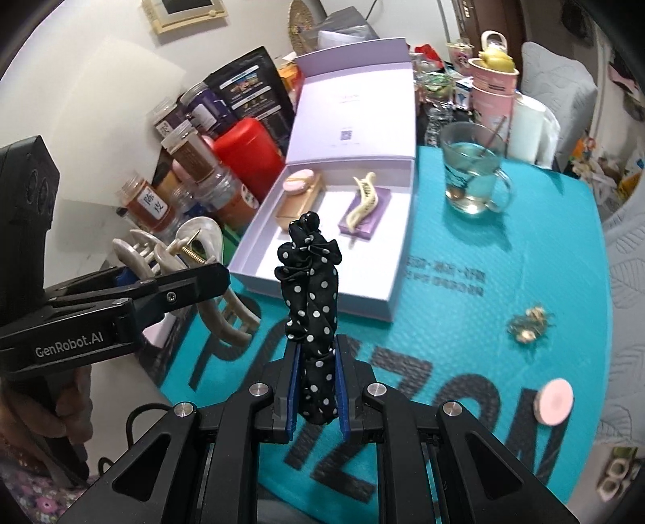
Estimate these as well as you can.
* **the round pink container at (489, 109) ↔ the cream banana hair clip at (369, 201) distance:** 0.279 metres
